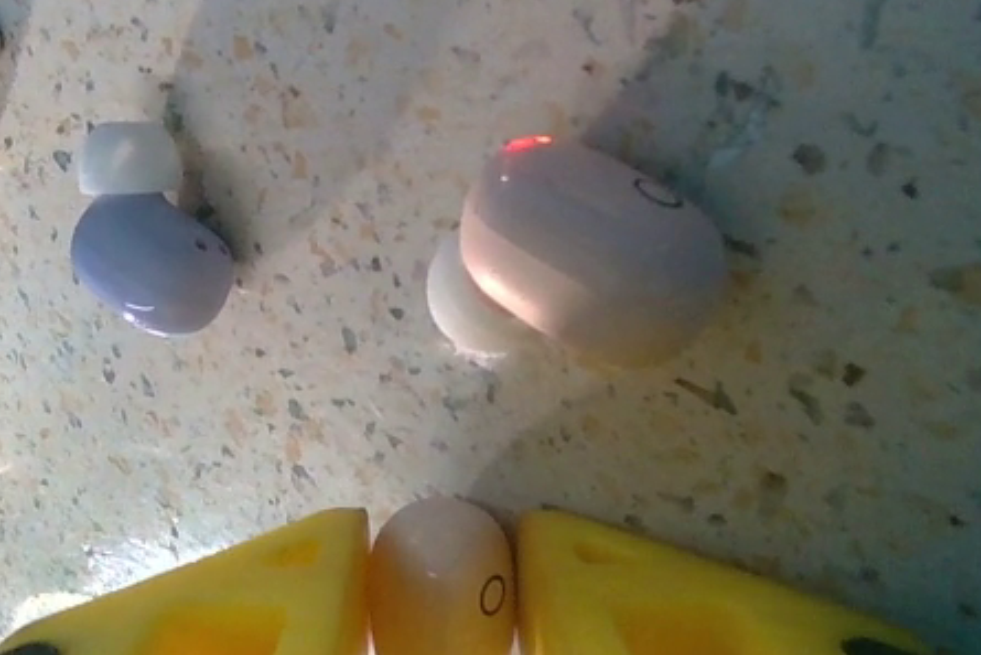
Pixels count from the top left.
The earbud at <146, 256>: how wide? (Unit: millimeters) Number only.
14
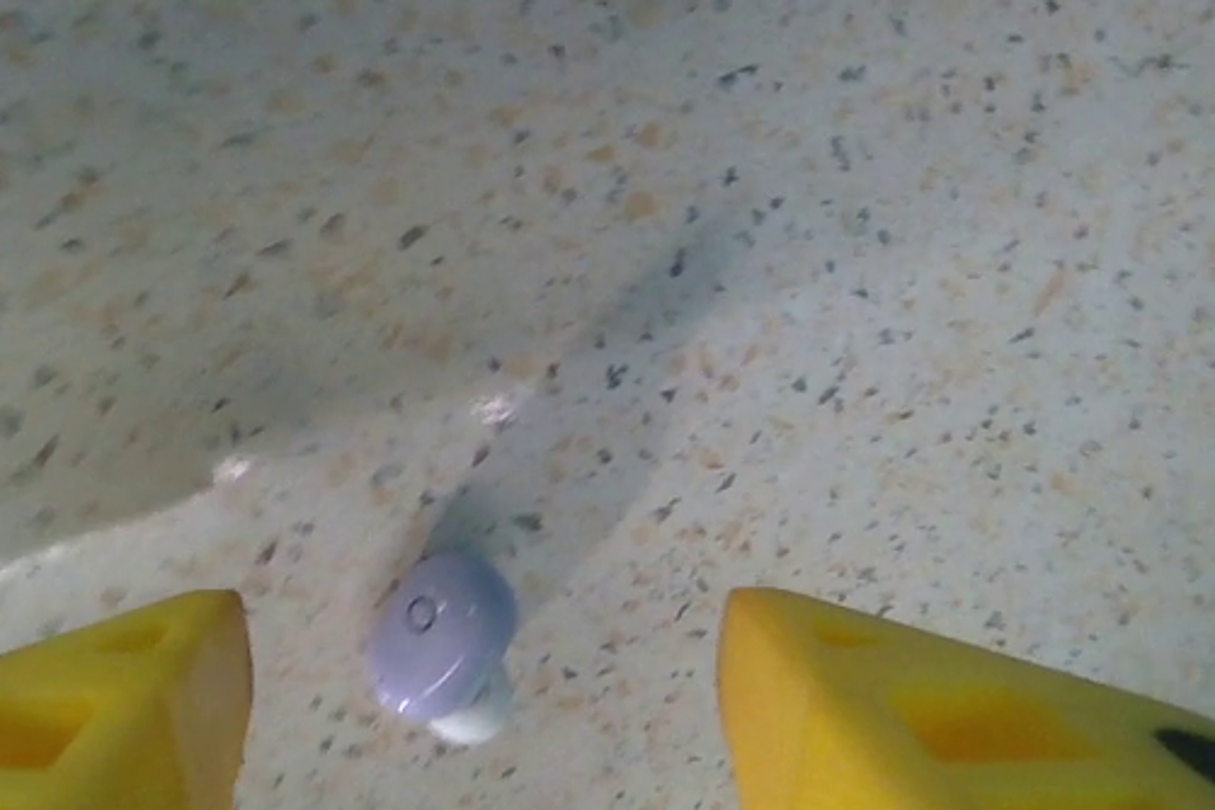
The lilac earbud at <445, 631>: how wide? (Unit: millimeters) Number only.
17
